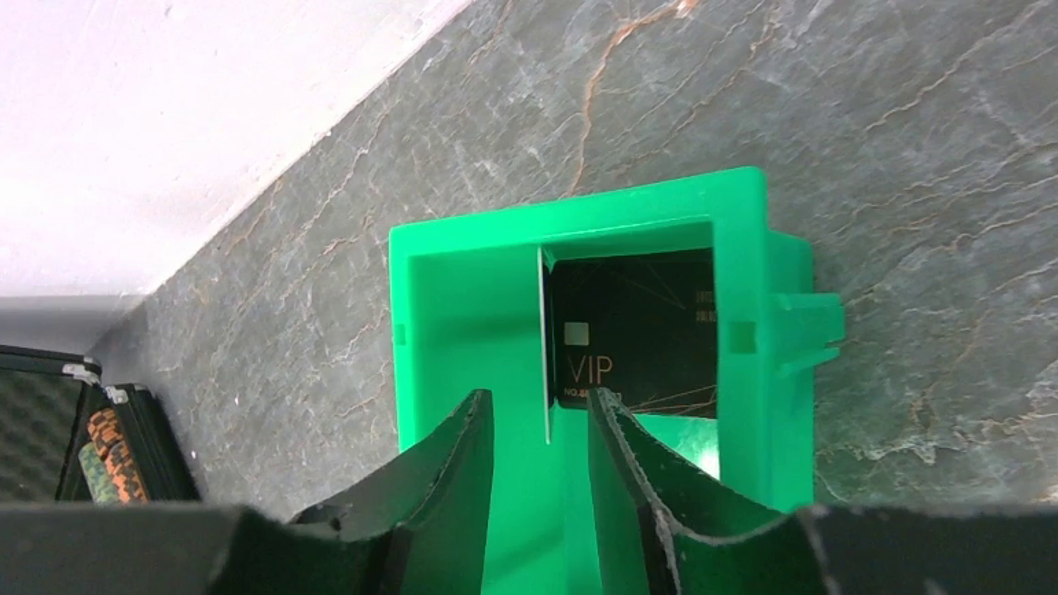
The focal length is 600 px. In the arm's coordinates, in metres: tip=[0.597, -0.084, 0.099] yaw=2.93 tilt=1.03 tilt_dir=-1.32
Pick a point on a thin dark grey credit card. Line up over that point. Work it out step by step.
Thin dark grey credit card: at (631, 302)
Spot straight below the gripper: (643, 383)
Gap right in the image ≈ -0.003 m
Gap up in the image ≈ 0.026 m
Image right, in the arm's axes = (cos(yaw), sin(yaw)) = (cos(2.93), sin(2.93)) = (-0.978, 0.210)
Image up, in the arm's axes = (-sin(yaw), cos(yaw)) = (-0.210, -0.978)
Move = gap right · image right + gap up · image up = -0.003 · (-0.978, 0.210) + 0.026 · (-0.210, -0.978) = (-0.003, -0.026) m
New position = tip + move = (0.597, -0.084) + (-0.003, -0.026) = (0.594, -0.110) m
Length of the move = √((-0.003)² + (-0.026)²) = 0.026 m
Lined up before the move (within 0.02 m)? 0.026 ≥ 0.02, so no
